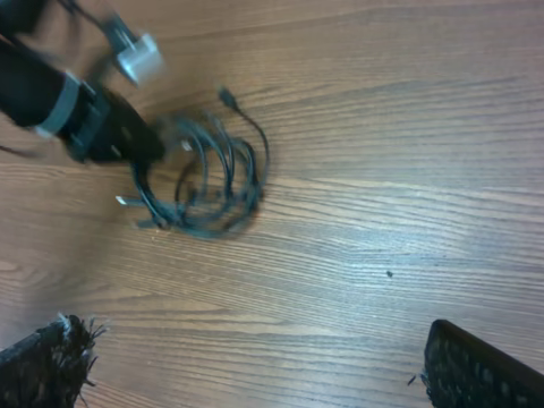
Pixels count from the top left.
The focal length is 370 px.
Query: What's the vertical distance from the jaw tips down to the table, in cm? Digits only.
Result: 31.3
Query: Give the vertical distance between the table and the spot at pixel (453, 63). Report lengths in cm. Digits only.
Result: 0.0
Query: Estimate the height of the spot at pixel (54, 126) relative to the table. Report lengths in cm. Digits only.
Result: 19.4
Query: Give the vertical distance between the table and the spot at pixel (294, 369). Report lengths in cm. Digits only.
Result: 0.0
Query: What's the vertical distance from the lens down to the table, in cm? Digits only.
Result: 40.7
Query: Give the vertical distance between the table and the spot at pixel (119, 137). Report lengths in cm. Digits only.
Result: 14.9
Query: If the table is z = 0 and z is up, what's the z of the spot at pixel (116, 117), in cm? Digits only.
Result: 16.3
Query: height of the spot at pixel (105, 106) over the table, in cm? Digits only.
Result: 17.5
